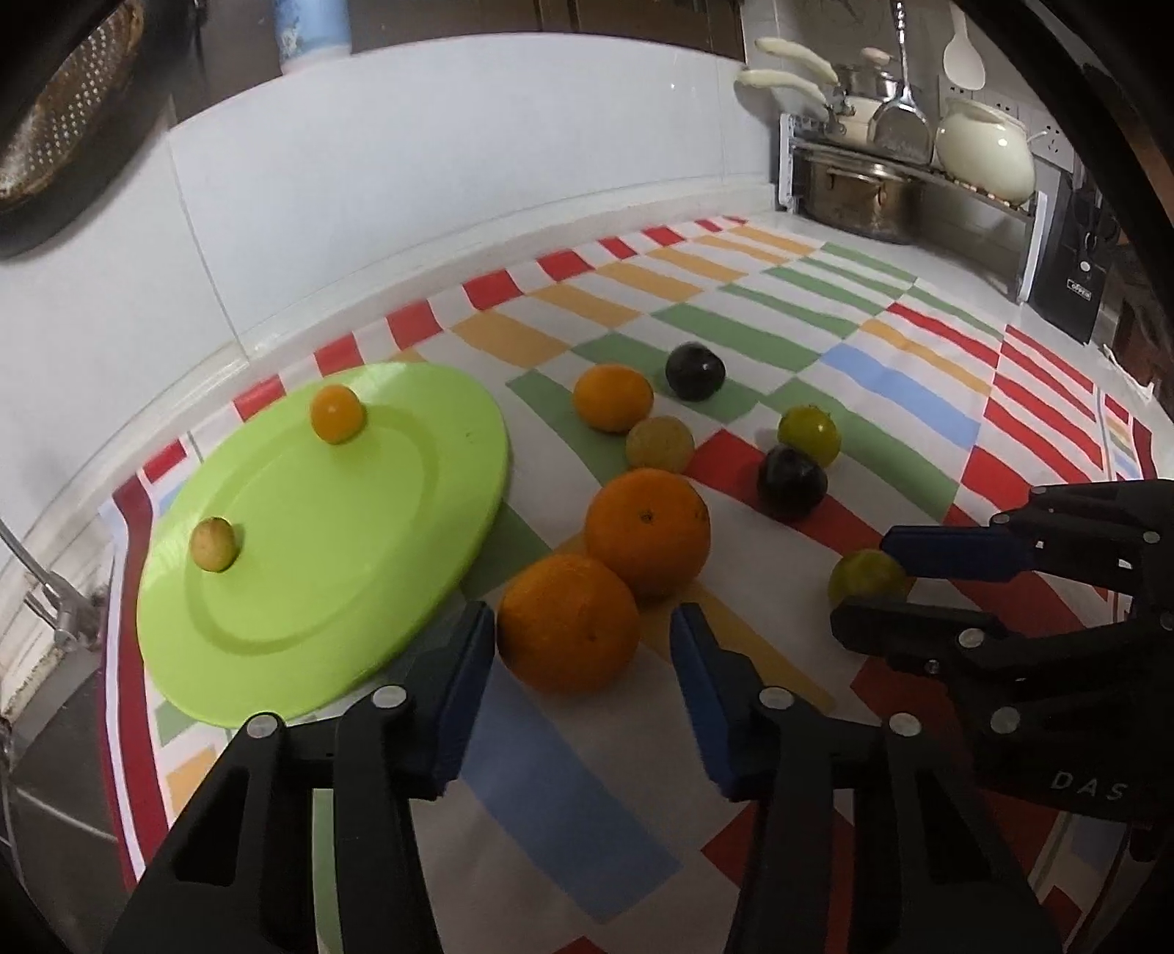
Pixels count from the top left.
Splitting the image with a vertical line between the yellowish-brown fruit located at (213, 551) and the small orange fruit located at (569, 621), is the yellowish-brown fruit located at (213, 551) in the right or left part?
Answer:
left
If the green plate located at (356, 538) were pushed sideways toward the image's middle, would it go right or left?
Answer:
right
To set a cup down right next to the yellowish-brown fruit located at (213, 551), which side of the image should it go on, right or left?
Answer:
left
